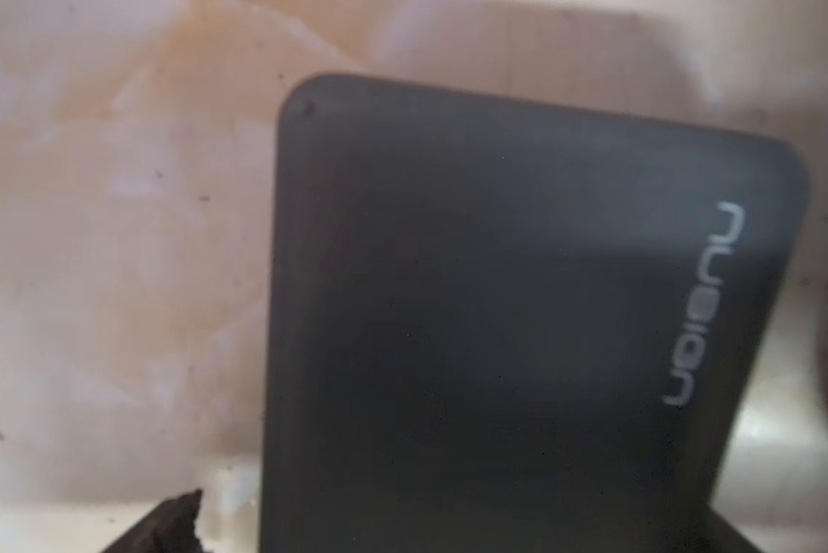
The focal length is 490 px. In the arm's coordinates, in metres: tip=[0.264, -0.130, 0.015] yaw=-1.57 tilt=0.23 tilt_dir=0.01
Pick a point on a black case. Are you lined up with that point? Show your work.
Black case: at (537, 523)
Going straight down, the gripper lands at: (427, 524)
Error right in the image ≈ 0.017 m
Error up in the image ≈ 0.016 m
Image right, in the arm's axes = (cos(yaw), sin(yaw)) = (cos(-1.57), sin(-1.57)) = (0.001, -1.000)
Image up, in the arm's axes = (-sin(yaw), cos(yaw)) = (1.000, 0.001)
Move = error right * image right + error up * image up = 0.017 * (0.001, -1.000) + 0.016 * (1.000, 0.001) = (0.016, -0.017) m
Target = tip + move = (0.264, -0.130) + (0.016, -0.017) = (0.280, -0.147) m
Distance to move = sqrt(0.016^2 + (-0.017)^2) = 0.023 m
Lined up (within 0.02 m)? 0.023 >= 0.02, so no
